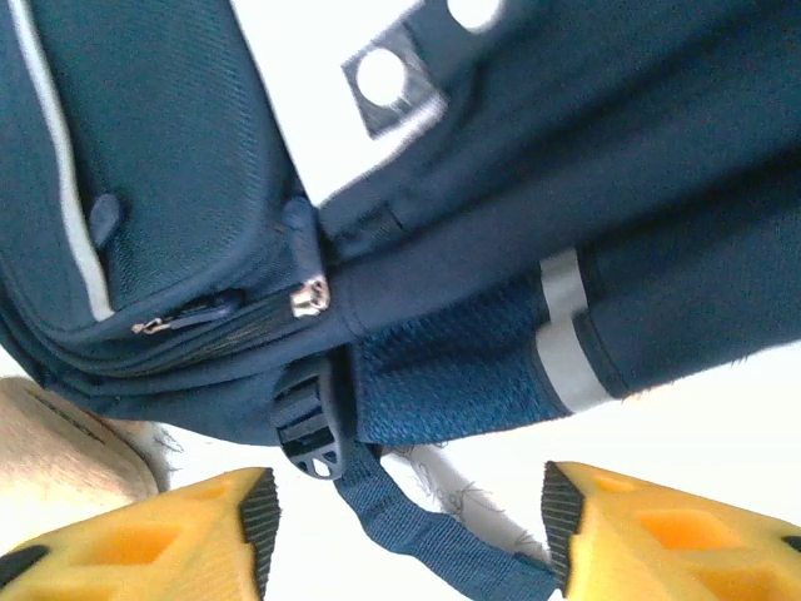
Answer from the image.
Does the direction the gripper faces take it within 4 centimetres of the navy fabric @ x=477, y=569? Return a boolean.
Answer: false
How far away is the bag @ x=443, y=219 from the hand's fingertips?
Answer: About 7.3 centimetres from the bag @ x=443, y=219.
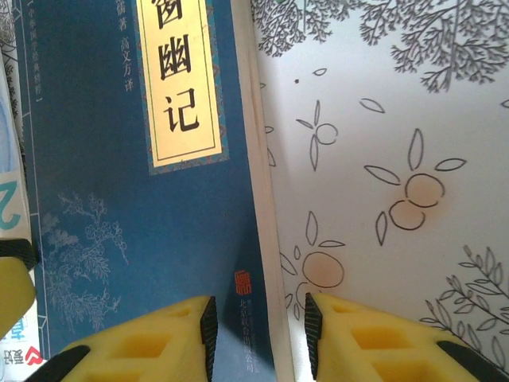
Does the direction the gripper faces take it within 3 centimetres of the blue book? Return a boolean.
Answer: false
